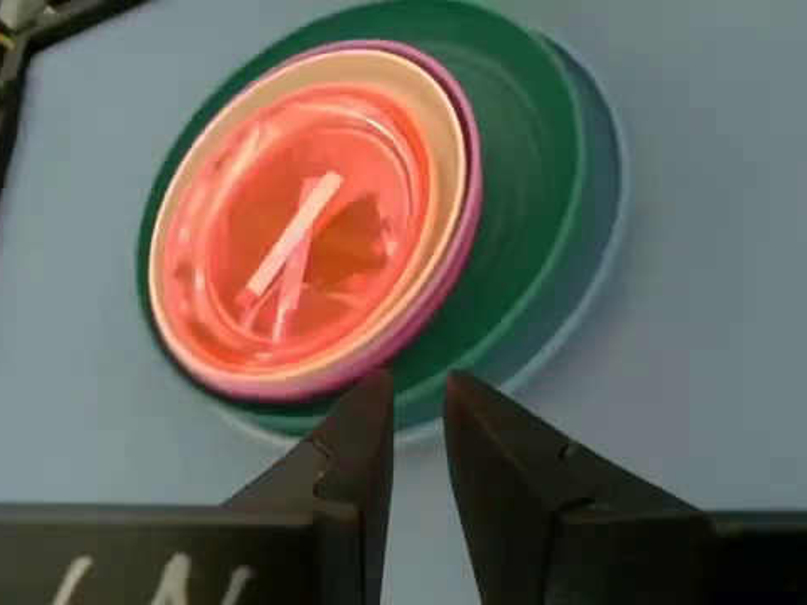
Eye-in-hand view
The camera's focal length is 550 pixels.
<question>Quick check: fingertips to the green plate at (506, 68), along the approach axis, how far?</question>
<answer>~19.8 centimeters</answer>
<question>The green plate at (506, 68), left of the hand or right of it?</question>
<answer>right</answer>
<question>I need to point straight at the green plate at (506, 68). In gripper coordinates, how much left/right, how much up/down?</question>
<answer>right by 5.7 centimeters; up by 7.5 centimeters</answer>
